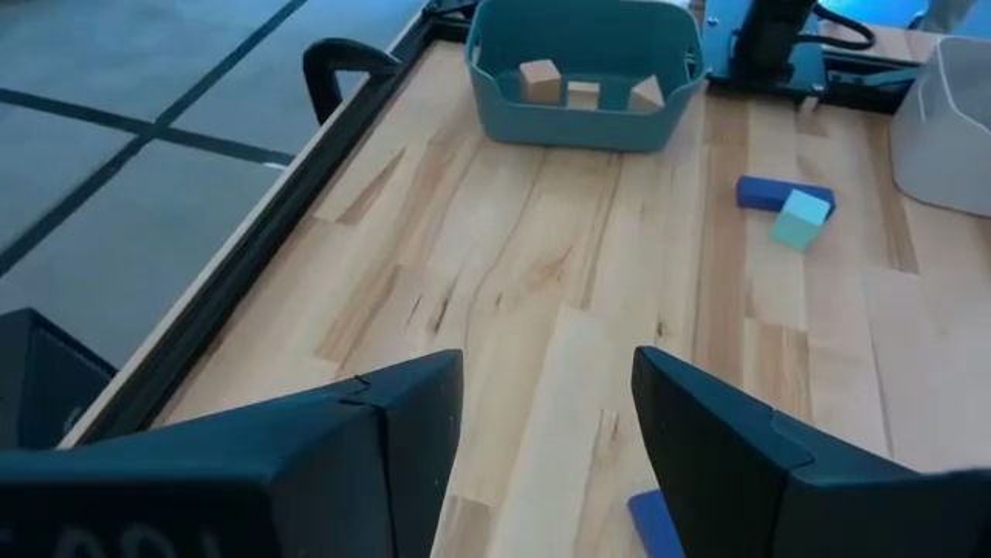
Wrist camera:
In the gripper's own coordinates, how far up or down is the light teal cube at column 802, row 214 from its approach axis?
Down by 2.6 cm.
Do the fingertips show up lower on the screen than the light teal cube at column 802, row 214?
Yes.
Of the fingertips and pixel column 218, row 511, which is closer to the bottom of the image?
Pixel column 218, row 511.
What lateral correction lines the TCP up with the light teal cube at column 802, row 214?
Right by 22.3 cm.
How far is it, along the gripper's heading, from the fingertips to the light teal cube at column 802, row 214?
About 28.6 cm.
